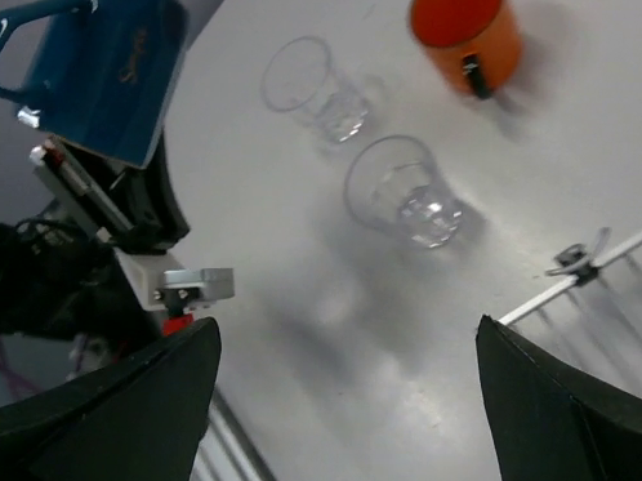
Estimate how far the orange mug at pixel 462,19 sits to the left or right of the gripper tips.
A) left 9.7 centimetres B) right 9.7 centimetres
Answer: B) right 9.7 centimetres
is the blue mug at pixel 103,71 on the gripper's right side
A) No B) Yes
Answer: A) No
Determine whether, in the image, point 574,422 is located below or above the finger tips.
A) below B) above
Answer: A) below
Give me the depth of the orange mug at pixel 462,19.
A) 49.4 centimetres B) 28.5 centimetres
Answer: A) 49.4 centimetres
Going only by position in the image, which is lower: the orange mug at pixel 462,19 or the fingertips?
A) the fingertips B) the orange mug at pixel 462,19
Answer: A) the fingertips
